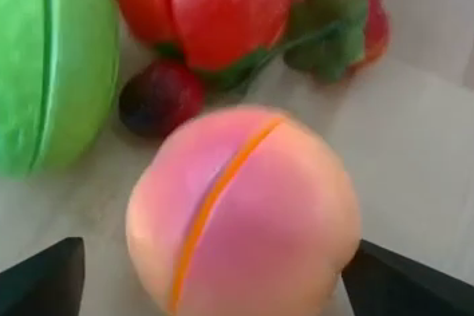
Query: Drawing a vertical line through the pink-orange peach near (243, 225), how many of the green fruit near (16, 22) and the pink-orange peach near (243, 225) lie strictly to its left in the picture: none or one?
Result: one
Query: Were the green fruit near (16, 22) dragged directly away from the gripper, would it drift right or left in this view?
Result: left
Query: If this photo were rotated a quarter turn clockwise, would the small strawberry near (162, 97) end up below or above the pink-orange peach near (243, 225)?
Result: above
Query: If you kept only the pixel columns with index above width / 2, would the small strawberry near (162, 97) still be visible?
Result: no
